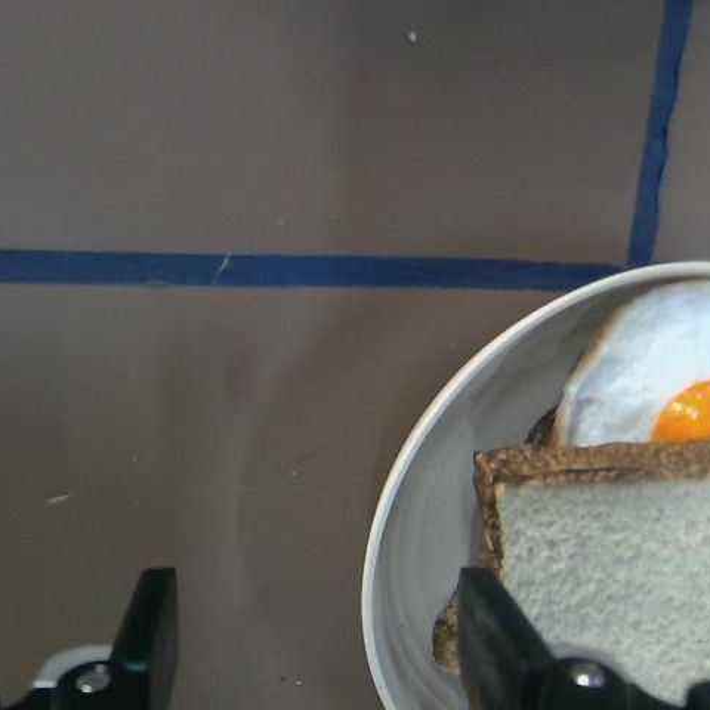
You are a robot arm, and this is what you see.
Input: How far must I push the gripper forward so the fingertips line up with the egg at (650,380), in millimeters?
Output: 59 millimeters.
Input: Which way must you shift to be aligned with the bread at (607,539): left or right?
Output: Right.
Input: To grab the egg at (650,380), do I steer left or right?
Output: Right.
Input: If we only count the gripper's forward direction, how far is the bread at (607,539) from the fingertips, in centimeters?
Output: 4.6 centimeters.
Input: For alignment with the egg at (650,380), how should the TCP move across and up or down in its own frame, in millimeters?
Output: Right 108 millimeters, up 44 millimeters.
